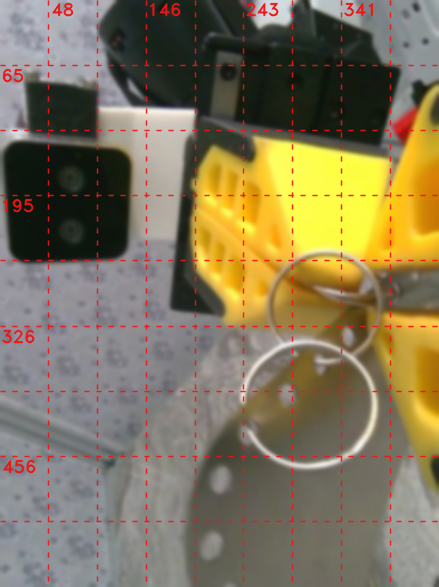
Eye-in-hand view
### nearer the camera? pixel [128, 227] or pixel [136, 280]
Pixel [128, 227].

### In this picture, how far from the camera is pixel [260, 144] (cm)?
9.8 centimeters.

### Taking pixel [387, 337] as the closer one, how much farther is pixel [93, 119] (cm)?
6.6 centimeters.

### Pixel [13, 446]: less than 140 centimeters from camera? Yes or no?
Yes.

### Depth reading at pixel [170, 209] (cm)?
16.8 centimeters.

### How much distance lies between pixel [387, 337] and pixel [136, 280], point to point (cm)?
68.9 centimeters.

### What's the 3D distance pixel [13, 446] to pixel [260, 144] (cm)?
79.5 centimeters.

